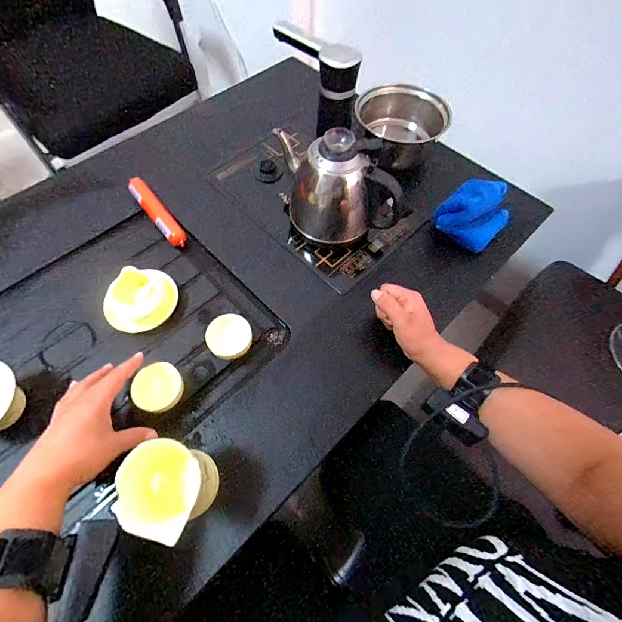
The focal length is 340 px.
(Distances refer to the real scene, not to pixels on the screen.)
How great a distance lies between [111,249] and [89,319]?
125 mm

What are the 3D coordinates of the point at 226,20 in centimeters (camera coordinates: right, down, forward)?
(-26.2, -89.3, 105.2)

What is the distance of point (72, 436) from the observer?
0.307 metres

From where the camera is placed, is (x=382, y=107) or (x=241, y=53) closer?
(x=382, y=107)

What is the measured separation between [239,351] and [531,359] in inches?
25.35

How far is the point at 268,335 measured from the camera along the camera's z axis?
50.3 centimetres

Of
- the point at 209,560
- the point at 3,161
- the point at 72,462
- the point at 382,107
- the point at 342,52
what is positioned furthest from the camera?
the point at 3,161

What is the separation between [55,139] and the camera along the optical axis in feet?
2.859

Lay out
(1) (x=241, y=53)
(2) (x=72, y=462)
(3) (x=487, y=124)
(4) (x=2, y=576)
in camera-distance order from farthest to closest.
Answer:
(1) (x=241, y=53) > (3) (x=487, y=124) > (2) (x=72, y=462) > (4) (x=2, y=576)

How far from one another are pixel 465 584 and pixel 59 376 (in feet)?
1.681

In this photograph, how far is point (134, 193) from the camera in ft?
1.892

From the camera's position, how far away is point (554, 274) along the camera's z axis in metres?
0.689

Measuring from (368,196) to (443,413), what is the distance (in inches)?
12.68

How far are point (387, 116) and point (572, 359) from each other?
1.948ft

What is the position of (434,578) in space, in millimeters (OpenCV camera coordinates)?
(99, 214, 267)

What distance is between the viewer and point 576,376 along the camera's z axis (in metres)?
0.683

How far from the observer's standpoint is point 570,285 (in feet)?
2.179

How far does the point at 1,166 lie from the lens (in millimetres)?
1468

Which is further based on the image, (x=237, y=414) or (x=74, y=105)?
(x=74, y=105)

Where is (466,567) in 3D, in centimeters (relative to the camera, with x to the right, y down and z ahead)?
(11.9, 19.7, 25.6)

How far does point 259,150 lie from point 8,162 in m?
1.526

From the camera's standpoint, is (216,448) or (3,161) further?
(3,161)

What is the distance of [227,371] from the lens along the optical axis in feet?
1.532
